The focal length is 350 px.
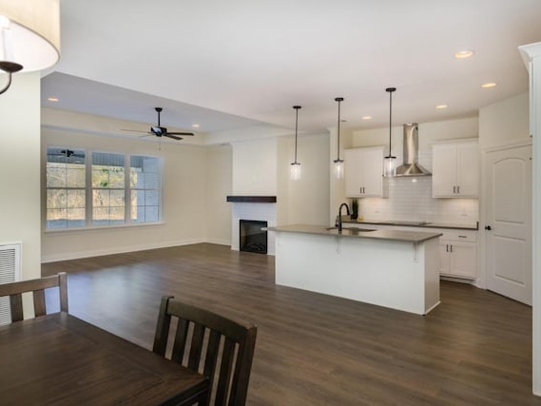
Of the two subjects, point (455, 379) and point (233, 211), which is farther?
point (233, 211)

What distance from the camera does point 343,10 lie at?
2548 millimetres

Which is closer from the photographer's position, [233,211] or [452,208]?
[452,208]

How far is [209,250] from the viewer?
8.82 m

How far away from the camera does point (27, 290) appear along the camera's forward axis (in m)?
1.82

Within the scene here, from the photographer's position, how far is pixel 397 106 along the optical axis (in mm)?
5272

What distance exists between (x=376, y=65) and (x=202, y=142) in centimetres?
660

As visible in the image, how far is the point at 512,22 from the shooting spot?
2.67m

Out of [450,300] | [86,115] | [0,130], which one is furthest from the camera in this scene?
[86,115]

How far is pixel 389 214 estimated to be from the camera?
693cm

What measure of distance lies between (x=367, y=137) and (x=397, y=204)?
1.55 m

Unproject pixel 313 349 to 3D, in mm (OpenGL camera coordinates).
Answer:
(391, -1331, -3186)

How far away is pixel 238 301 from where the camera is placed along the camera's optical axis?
15.2 ft

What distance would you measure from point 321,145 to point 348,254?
150 inches

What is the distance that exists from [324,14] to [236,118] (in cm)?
487

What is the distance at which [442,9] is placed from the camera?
8.18 feet

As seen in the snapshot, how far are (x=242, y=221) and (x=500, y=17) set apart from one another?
23.0 ft

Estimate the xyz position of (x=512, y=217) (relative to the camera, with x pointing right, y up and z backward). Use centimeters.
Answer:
(335, -20, -474)

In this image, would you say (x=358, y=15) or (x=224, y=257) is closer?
(x=358, y=15)

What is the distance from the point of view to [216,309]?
433 centimetres

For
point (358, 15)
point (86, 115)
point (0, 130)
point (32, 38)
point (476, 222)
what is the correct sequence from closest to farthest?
point (32, 38), point (358, 15), point (0, 130), point (476, 222), point (86, 115)

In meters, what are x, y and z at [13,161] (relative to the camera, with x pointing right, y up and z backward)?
(-2.32, 0.38, -3.27)

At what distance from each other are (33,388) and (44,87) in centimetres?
540
